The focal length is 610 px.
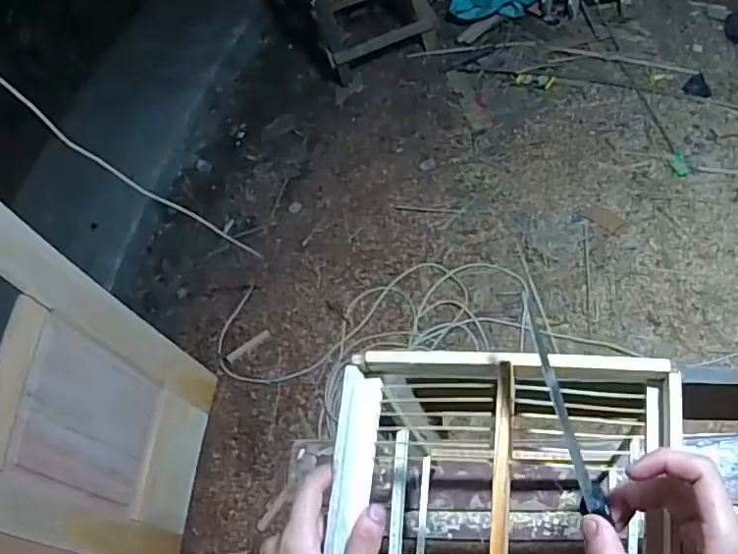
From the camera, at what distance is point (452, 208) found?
166.9 cm

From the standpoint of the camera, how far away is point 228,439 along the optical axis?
151.1cm

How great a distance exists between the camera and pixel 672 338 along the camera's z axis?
1286mm

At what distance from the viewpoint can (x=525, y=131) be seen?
1.750 metres

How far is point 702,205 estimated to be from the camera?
1439mm

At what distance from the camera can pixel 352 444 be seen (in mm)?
391

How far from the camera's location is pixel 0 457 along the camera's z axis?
3.127ft

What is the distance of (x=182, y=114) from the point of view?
7.866 ft

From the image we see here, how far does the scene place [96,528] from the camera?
118.2 cm
